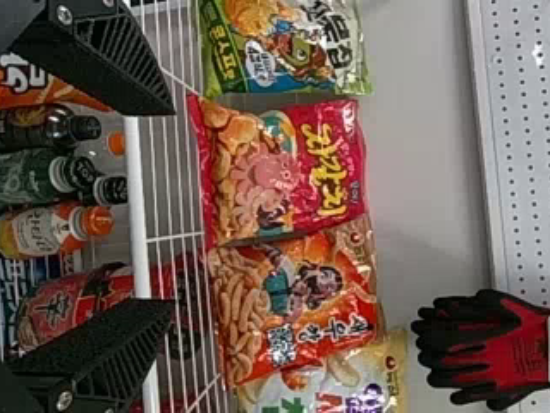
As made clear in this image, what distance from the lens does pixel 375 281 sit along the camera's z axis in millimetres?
472

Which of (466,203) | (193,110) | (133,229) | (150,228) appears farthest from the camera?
(150,228)

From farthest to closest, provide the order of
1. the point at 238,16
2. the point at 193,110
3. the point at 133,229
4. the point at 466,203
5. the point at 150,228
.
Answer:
the point at 150,228, the point at 466,203, the point at 238,16, the point at 193,110, the point at 133,229

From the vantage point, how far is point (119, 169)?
1.828 ft

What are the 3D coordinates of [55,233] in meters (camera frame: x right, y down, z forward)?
(-0.261, 0.032, 0.469)

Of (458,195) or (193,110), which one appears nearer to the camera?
(193,110)

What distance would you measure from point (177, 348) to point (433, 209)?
1.300 feet

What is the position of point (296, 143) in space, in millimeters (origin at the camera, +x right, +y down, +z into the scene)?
(27, -75, 446)

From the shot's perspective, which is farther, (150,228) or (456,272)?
(150,228)

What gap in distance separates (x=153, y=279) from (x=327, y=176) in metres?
0.251

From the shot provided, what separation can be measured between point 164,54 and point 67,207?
10.60 inches

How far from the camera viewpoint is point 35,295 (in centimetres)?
52.3

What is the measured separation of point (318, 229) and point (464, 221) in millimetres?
209

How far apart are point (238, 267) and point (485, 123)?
374 mm

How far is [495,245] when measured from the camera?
46.9cm

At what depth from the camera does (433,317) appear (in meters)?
0.441

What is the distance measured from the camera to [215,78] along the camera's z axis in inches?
17.83

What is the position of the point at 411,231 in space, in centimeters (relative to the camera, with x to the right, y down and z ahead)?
(19.3, 3.5, 51.1)

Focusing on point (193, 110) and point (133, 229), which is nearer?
point (133, 229)

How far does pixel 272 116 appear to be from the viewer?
445 mm

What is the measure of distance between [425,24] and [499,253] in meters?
0.334

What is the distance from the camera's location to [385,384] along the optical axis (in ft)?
1.561

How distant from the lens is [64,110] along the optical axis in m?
0.489
